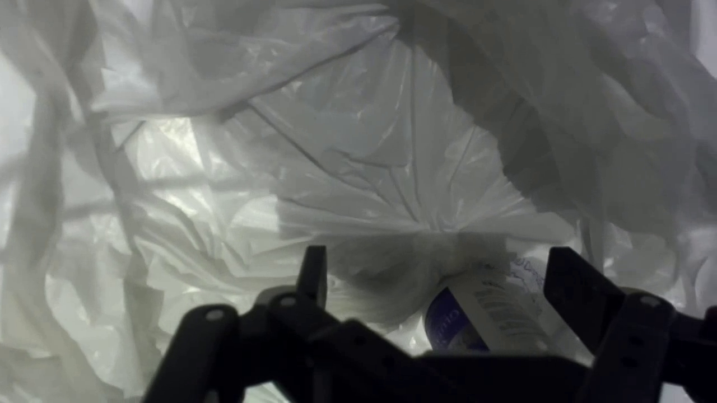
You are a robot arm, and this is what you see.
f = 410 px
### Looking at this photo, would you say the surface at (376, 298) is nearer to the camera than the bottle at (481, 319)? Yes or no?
No

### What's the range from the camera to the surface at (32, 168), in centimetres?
Around 13.1 centimetres.

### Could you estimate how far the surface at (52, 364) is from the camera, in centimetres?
Somewhere near 15.4 centimetres.

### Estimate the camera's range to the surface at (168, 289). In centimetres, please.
The camera is 18.1 centimetres from the surface at (168, 289).

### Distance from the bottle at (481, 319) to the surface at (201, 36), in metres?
About 0.157 metres.

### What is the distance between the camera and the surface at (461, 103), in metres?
Maybe 0.178 metres.

